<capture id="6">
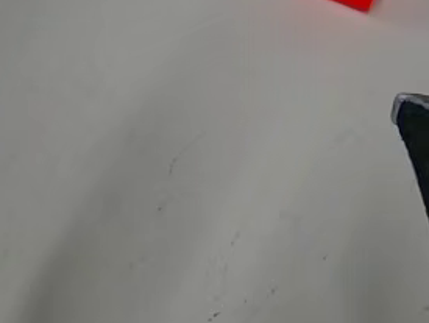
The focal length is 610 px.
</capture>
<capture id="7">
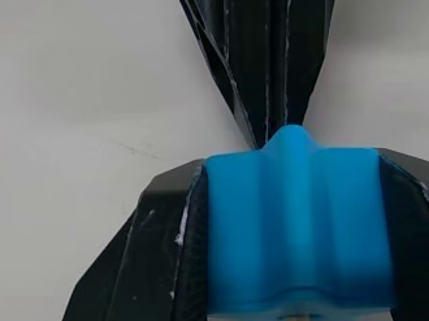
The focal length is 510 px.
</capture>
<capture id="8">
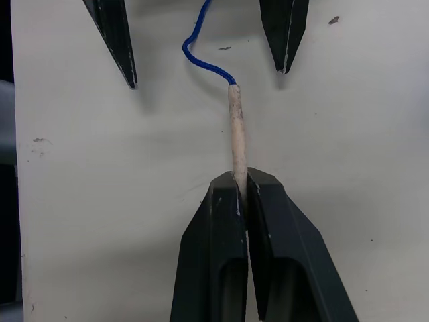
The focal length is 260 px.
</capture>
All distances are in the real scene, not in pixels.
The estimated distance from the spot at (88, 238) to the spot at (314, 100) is 11.5 centimeters.
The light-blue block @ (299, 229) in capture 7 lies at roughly 7.7 centimeters from the camera.
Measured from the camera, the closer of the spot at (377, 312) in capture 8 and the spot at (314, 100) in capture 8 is the spot at (377, 312) in capture 8.
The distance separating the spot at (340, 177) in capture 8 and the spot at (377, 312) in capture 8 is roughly 5.1 centimeters.
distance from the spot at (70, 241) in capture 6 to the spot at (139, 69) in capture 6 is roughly 5.7 centimeters
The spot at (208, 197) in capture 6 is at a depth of 16.8 centimeters.
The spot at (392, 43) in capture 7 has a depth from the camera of 12.1 centimeters.
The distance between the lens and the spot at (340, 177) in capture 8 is 11.1 centimeters.
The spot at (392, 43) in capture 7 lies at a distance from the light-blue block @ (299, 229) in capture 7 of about 6.6 centimeters.
